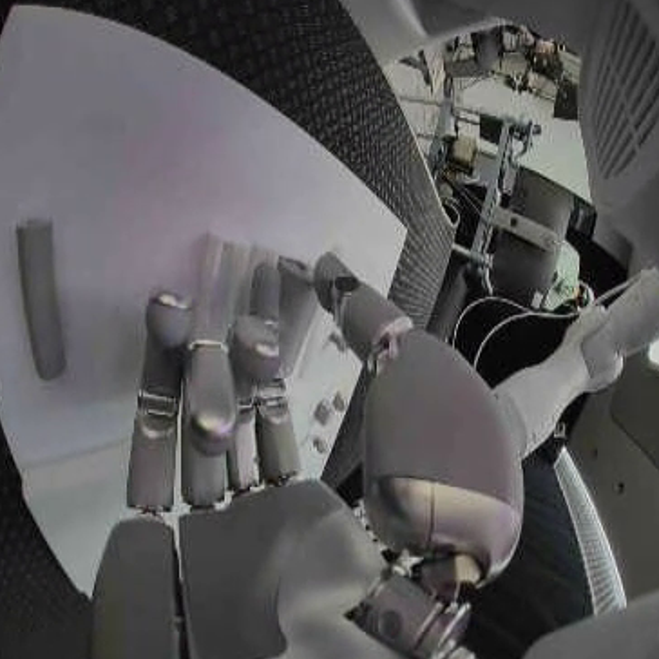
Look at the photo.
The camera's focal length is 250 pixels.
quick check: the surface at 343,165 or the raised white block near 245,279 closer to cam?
the raised white block near 245,279

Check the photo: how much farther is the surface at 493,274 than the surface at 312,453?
30 in

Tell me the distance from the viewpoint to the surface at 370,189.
9 in

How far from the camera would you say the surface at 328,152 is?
6 in

